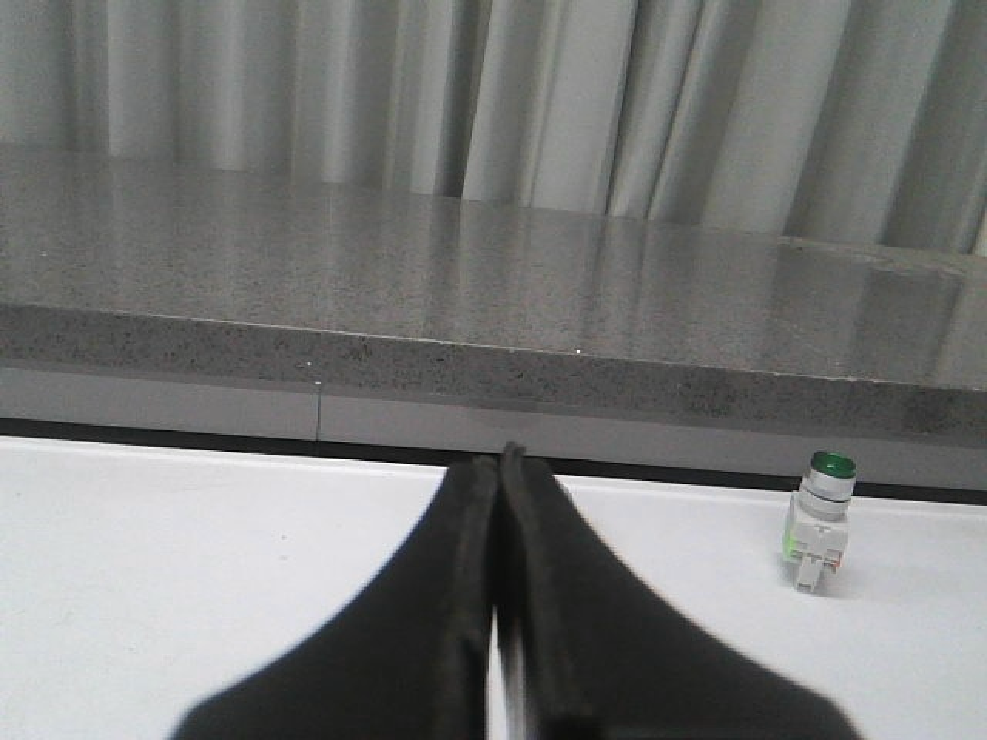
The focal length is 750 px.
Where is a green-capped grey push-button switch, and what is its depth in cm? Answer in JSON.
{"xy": [819, 520], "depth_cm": 44.3}
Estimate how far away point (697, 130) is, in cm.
113.5
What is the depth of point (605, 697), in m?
0.06
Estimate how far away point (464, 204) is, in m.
1.07
